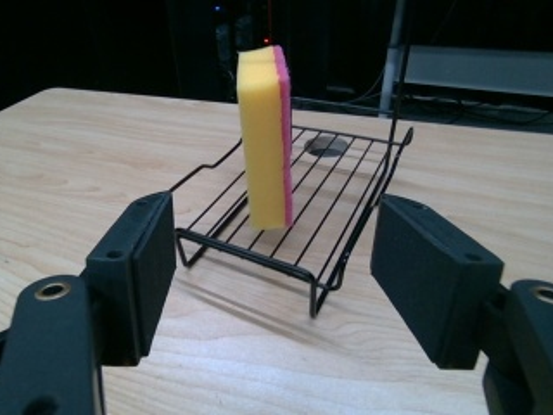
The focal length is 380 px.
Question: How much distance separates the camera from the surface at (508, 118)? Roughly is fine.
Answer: around 178 cm

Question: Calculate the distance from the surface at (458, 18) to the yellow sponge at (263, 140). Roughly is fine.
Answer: around 171 cm

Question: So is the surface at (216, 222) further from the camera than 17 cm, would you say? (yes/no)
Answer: yes

